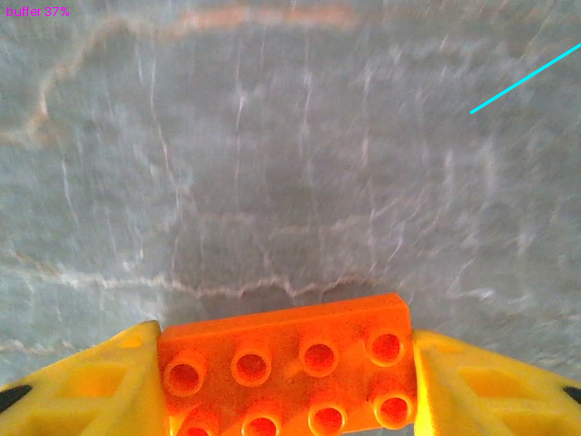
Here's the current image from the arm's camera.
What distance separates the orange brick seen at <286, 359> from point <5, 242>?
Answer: Approx. 3.7 inches
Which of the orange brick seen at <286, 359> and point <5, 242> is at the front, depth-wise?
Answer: The orange brick seen at <286, 359>
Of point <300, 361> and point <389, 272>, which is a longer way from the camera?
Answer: Point <389, 272>
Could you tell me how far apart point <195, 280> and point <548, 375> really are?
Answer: Approx. 3.6 inches
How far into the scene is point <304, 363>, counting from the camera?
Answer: Approx. 3.3 inches
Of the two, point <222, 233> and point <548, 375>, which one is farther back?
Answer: Point <222, 233>
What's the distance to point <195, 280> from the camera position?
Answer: Approx. 4.4 inches
